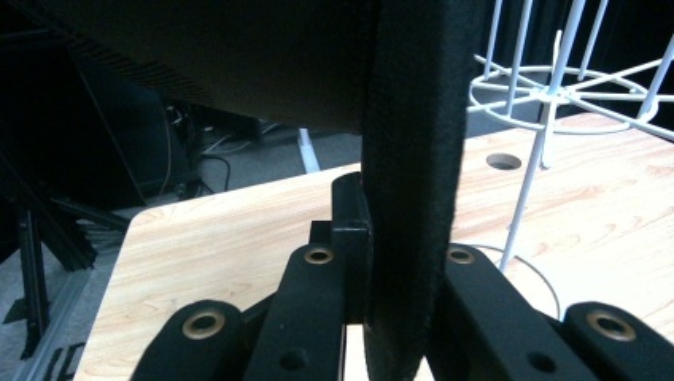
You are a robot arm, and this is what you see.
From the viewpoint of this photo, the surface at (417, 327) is 6.1 centimetres away.
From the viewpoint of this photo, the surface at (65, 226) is 115.7 centimetres away.
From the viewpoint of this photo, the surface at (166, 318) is 34.6 centimetres away.
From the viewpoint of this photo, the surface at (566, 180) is 46.5 centimetres away.
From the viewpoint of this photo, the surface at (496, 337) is 5.4 centimetres away.
